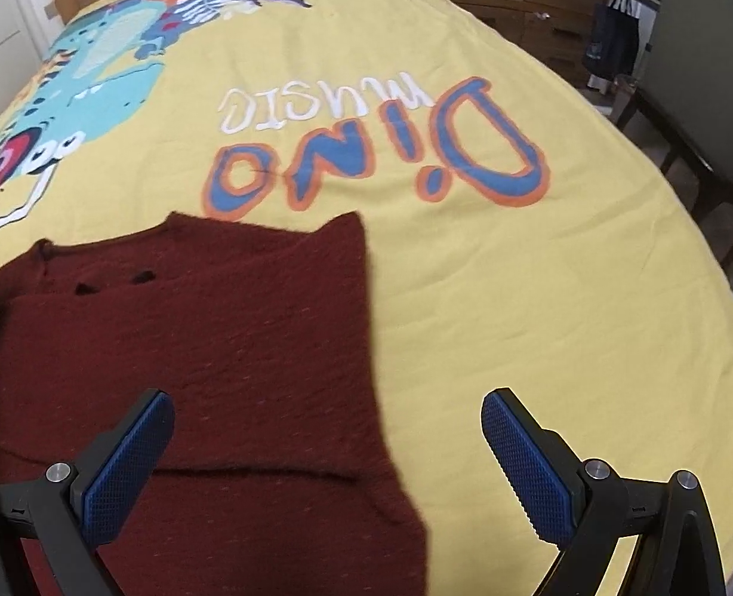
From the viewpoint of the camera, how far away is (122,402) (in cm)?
22.0

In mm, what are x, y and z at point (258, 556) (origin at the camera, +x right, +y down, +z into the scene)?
(-60, 156, 176)

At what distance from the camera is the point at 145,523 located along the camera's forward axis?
180 mm

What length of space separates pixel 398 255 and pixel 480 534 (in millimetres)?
209

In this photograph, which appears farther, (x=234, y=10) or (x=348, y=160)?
(x=234, y=10)

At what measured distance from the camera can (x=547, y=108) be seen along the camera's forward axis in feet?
1.352

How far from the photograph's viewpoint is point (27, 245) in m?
0.306

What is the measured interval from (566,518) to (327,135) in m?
0.385

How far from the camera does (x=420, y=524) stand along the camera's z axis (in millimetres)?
188

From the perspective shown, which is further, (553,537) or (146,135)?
(146,135)

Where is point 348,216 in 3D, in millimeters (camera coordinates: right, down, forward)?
(-12, -57, 257)

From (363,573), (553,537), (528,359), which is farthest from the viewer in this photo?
(528,359)

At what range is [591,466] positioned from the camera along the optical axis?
0.070 m

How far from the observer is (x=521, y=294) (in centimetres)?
26.7

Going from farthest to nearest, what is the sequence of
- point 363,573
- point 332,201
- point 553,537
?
point 332,201 > point 363,573 > point 553,537

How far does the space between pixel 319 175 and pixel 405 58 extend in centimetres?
32.0

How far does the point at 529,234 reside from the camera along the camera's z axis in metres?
0.294

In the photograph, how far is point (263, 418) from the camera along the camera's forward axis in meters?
0.212

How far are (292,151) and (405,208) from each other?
0.452 feet

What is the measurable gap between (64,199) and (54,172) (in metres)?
0.100

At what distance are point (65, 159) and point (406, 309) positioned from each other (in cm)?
53.9

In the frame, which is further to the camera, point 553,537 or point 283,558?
point 283,558

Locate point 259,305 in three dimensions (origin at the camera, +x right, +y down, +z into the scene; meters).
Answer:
(-0.073, 0.005, 0.247)
